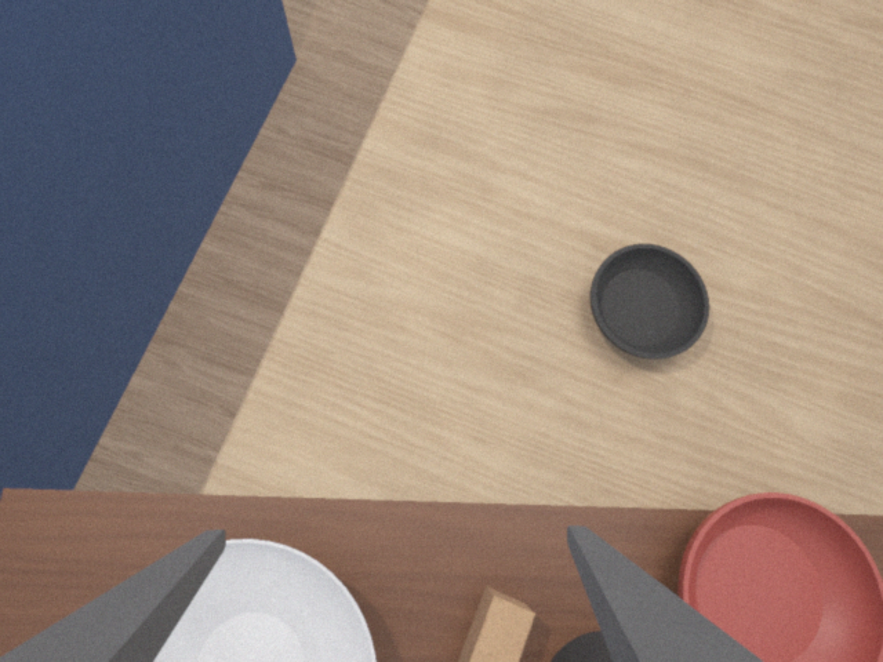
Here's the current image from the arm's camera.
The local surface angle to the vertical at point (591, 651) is 1 degree.
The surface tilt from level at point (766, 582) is 0 degrees.
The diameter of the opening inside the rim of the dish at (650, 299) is 62 mm.
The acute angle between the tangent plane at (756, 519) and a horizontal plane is 36 degrees.
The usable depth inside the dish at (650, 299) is 14 mm.
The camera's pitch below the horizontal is 75 degrees.
